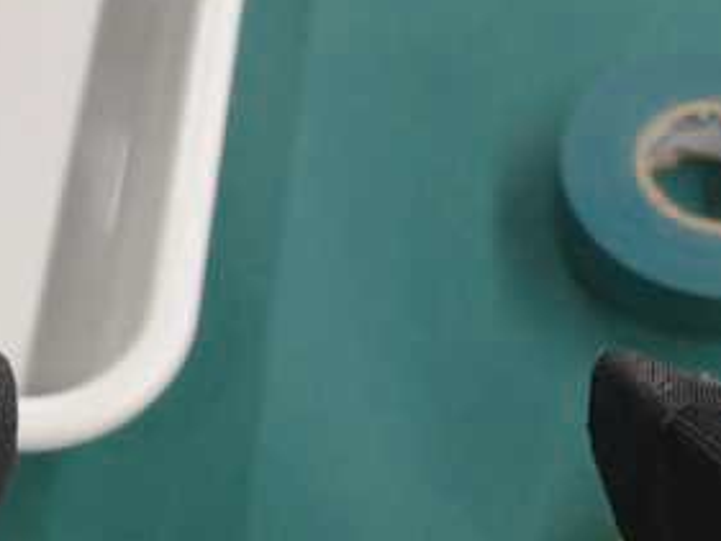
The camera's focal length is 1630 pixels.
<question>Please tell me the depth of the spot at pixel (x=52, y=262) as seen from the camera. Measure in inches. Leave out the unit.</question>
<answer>15</answer>
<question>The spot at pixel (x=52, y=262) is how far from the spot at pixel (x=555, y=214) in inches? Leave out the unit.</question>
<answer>5</answer>
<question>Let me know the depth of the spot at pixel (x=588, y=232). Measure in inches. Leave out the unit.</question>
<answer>14</answer>
